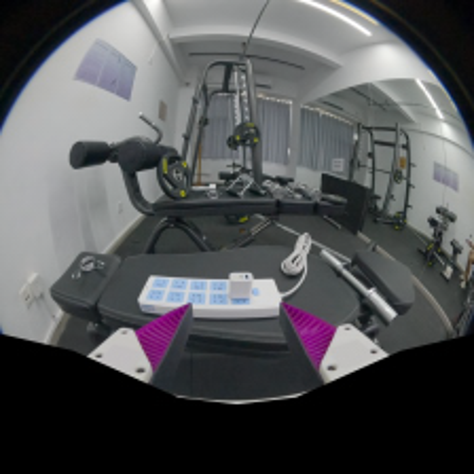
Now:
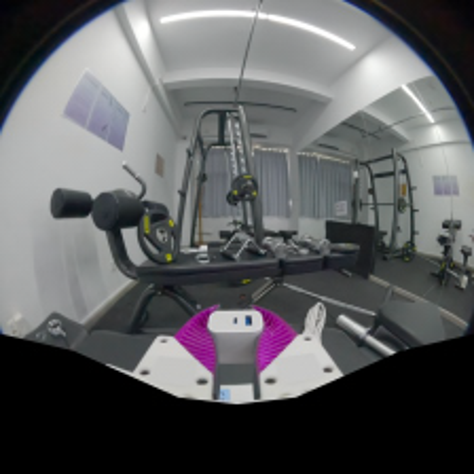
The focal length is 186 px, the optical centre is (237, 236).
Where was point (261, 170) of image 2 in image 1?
[263, 117]
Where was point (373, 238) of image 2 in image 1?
[365, 198]
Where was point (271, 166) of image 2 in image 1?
[274, 114]
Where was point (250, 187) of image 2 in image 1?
[252, 134]
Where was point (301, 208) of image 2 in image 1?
[299, 158]
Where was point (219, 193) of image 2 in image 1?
[219, 137]
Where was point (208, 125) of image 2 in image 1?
[212, 74]
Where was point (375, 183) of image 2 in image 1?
[375, 149]
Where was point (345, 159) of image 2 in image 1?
[349, 120]
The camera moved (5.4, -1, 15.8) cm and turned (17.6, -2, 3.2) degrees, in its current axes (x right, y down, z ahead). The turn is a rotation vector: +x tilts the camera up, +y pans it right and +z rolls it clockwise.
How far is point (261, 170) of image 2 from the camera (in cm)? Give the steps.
Match in image 1: (263, 117)
Lens distortion: too large to triangulate
Depth by eye ≈ 438.9 cm
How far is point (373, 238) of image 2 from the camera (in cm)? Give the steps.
Match in image 1: (365, 198)
Lens distortion: too large to triangulate
Depth by eye ≈ 186.1 cm
